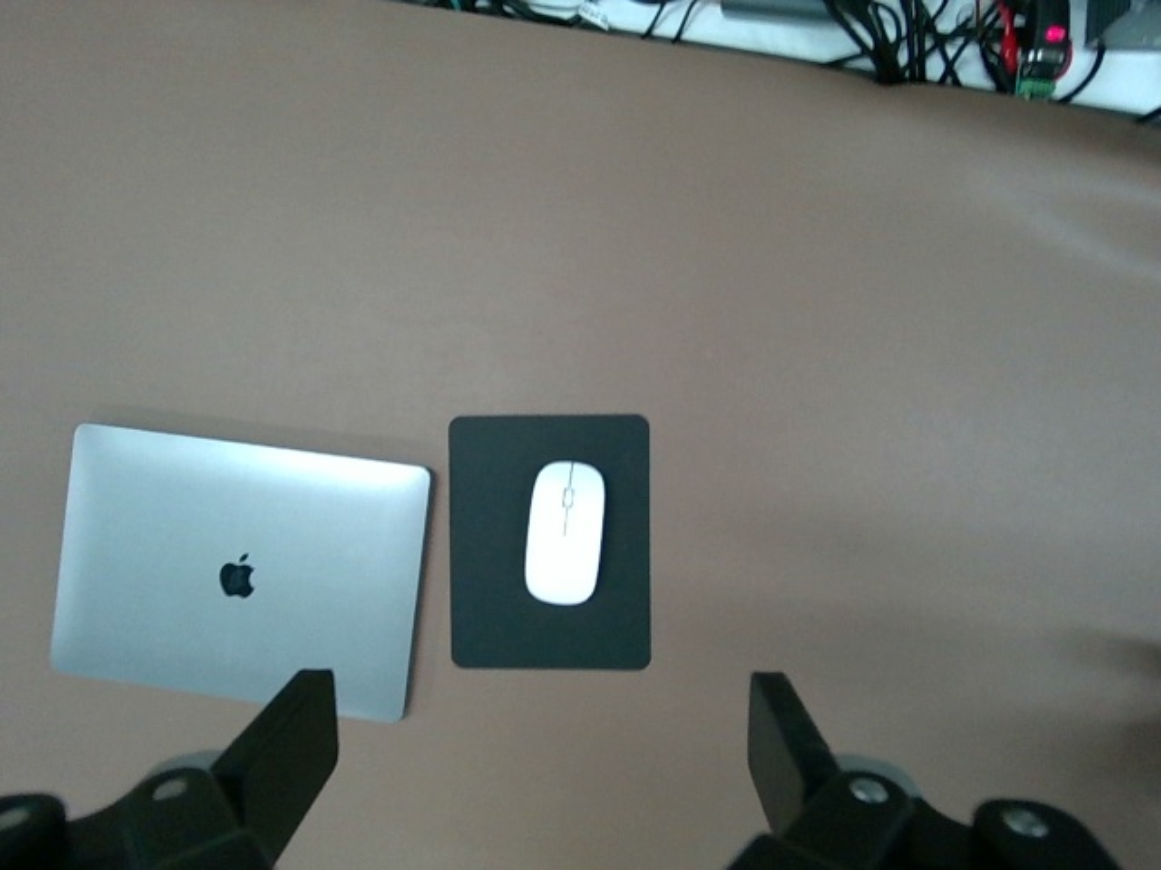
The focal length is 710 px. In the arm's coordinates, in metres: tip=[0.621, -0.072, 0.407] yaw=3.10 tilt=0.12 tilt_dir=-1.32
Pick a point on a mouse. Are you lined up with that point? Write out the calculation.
Mouse: pixel (566, 512)
Going straight down, the gripper lands at: (592, 534)
Error right in the image ≈ -0.019 m
Error up in the image ≈ 0.017 m
Image right, in the arm's axes = (cos(yaw), sin(yaw)) = (cos(3.10), sin(3.10)) = (-0.999, 0.042)
Image up, in the arm's axes = (-sin(yaw), cos(yaw)) = (-0.042, -0.999)
Move = error right × image right + error up × image up = -0.019 × (-0.999, 0.042) + 0.017 × (-0.042, -0.999) = (0.018, -0.018) m
Goal = tip + move = (0.621, -0.072) + (0.018, -0.018) = (0.639, -0.090) m
Length of the move = √(0.018² + (-0.018)²) = 0.025 m
Lined up (within 0.02 m)? 0.025 ≥ 0.02, so no
